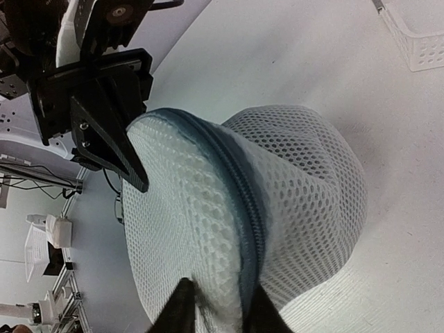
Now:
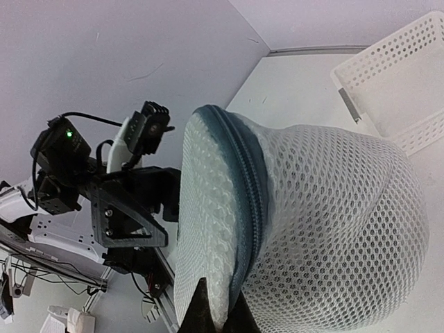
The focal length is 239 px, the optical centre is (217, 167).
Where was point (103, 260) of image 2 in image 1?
[72, 156]
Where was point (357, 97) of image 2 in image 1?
out of view
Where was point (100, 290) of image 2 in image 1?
[76, 192]
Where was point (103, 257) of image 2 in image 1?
[73, 152]
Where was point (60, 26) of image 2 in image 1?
out of view
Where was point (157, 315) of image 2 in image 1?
hidden
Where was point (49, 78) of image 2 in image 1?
out of view
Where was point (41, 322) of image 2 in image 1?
[25, 234]
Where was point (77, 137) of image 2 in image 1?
moved
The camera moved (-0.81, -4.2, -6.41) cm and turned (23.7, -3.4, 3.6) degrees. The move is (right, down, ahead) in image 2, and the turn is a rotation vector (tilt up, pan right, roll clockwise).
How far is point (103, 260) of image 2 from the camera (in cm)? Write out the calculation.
Same point in image 1: (72, 156)
Lens distortion: too large to triangulate
Depth ~ 48.4 cm
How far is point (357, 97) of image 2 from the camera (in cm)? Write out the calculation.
Same point in image 1: out of view, so can't triangulate
Depth ~ 42.1 cm
